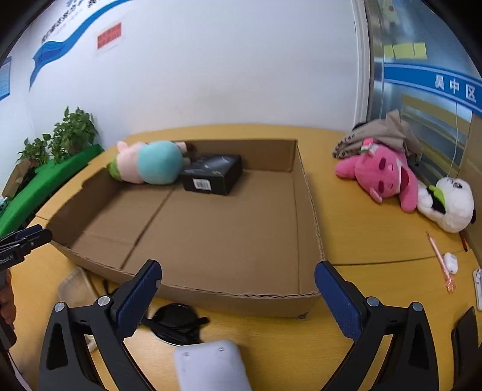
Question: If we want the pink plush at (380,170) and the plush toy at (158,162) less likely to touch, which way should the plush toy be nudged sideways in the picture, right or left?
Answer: Left

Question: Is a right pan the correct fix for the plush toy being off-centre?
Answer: No

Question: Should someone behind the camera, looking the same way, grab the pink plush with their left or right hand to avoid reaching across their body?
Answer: Right

